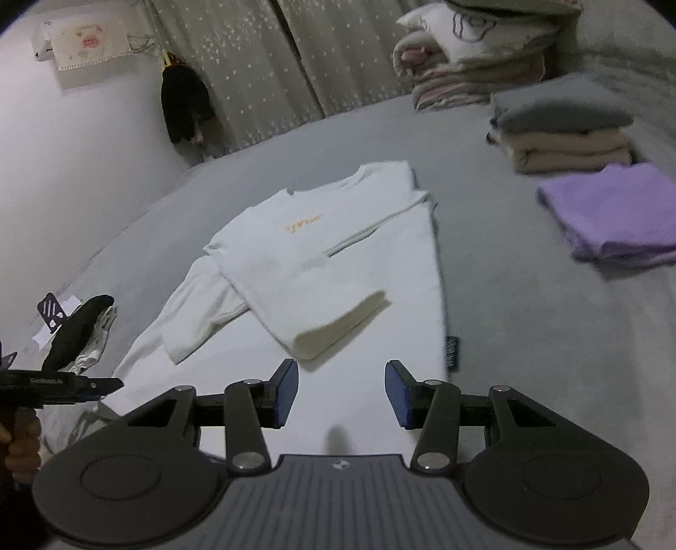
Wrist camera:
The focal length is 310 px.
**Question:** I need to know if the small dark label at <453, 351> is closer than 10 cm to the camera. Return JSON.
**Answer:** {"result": false}

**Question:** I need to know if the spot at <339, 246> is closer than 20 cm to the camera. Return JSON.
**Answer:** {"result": false}

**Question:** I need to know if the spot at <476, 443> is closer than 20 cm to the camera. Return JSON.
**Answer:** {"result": true}

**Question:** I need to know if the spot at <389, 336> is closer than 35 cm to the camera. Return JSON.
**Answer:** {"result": true}

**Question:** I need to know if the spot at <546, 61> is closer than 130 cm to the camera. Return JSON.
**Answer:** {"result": true}

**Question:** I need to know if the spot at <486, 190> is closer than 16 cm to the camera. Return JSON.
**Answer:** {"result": false}

